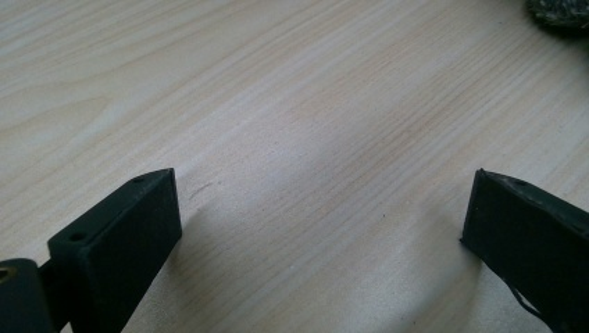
- If I'm looking through this camera, how far away is the point at (543, 228)?
(1) 64 millimeters
(2) 133 millimeters
- 1
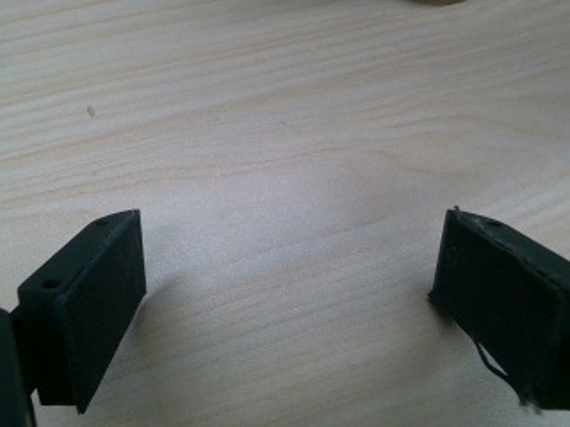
- If I'm looking through this camera, how far away is the point at (414, 68)?
(1) 148 millimeters
(2) 228 millimeters
(3) 96 millimeters
(4) 62 millimeters
- 1
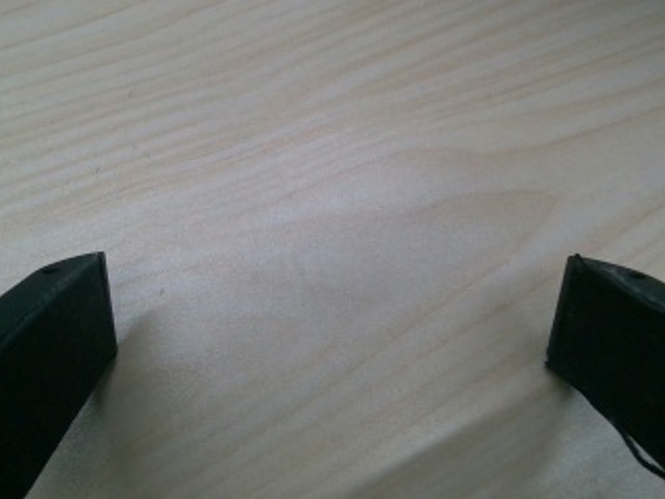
- If I'm looking through this camera, how far away is the point at (28, 244)?
(1) 103 millimeters
(2) 215 millimeters
(3) 49 millimeters
- 1
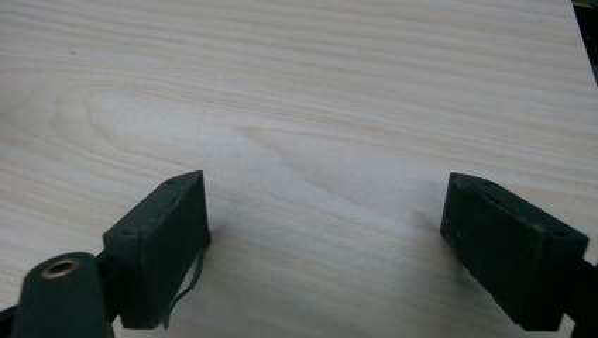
- If I'm looking through this camera, how far away is the point at (354, 110)?
(1) 230 millimeters
(2) 131 millimeters
- 2
